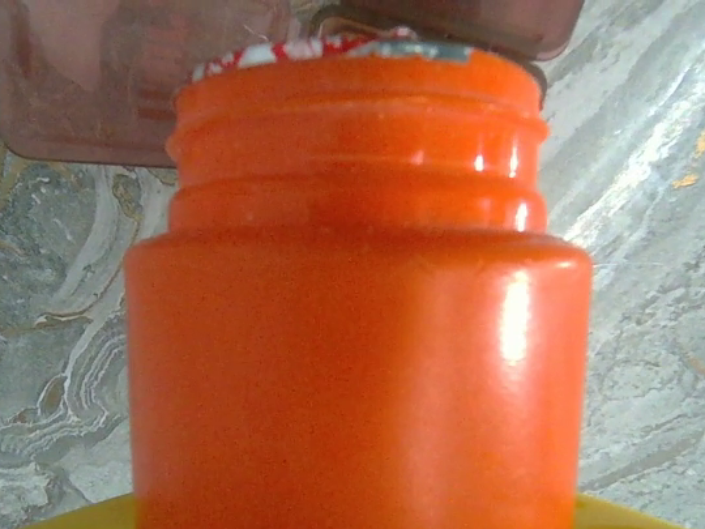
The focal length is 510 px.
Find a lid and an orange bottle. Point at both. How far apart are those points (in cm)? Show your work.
Lid: at (90, 72), depth ~ 10.3 cm
Orange bottle: at (357, 306), depth ~ 4.9 cm
Gap in the image plane ~ 7.1 cm
Depth gap = 10.3 - 4.9 = 5.4 cm
Straight-line distance = sqrt(gap in the image plane**2 + depth gap**2) = sqrt(7.1**2 + 5.4**2) = 8.9 cm
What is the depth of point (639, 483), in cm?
14.3
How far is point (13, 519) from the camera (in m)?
0.17
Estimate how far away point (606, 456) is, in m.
0.14
